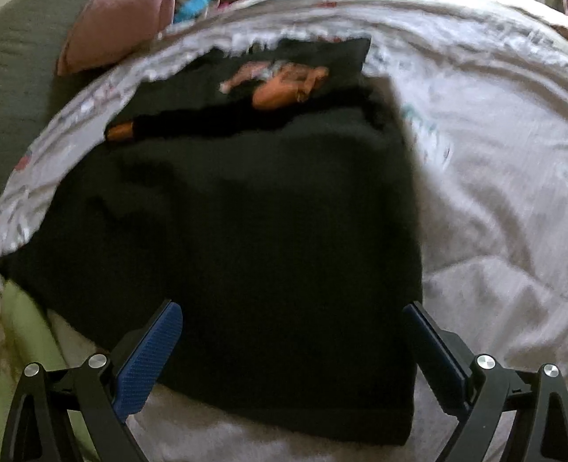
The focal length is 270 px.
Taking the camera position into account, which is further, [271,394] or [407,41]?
[407,41]

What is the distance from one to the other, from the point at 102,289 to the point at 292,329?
0.148m

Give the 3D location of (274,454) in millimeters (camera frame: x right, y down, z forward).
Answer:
(-6, 107, 98)

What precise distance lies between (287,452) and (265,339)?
60 millimetres

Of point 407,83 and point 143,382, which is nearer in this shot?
point 143,382

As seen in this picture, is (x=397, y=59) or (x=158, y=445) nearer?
(x=158, y=445)

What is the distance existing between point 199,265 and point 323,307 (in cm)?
7.7

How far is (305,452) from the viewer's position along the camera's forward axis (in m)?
0.096

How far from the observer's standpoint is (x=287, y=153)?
19.8cm

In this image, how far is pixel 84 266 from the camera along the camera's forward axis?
7.29 inches

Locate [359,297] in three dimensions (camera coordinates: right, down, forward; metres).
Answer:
(0.036, 0.032, 0.126)

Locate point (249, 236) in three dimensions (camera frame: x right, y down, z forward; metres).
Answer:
(-0.020, 0.003, 0.159)

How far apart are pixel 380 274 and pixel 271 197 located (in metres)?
0.082

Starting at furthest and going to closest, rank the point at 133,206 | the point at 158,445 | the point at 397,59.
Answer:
the point at 397,59 > the point at 133,206 > the point at 158,445

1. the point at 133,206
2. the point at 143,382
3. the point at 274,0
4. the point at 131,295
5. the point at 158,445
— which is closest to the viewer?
the point at 143,382

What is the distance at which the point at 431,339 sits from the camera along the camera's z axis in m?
0.080

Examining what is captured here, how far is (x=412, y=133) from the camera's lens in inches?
6.70

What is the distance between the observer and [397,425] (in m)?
0.090

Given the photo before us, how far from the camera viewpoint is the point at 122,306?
15.7 cm

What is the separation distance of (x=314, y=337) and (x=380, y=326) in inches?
1.24

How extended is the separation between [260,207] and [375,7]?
1.793 ft

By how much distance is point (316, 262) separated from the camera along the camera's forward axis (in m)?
0.142

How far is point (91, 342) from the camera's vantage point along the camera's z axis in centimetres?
15.6
